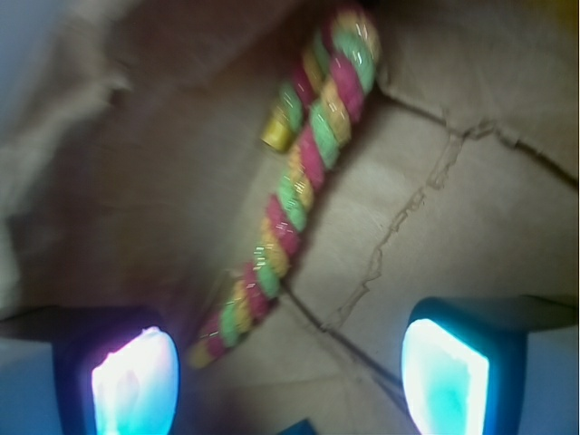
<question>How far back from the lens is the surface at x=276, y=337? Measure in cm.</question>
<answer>About 13.8cm.</answer>
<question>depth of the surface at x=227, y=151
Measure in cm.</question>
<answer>Somewhere near 14.5cm.</answer>
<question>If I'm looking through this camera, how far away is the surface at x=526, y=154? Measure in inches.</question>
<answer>Close to 4.4in.</answer>
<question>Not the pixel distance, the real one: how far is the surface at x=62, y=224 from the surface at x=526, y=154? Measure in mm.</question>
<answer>Looks like 170mm.</answer>
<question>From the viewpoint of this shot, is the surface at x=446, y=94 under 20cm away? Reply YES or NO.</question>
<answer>YES</answer>
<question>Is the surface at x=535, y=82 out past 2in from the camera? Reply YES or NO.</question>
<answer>YES</answer>
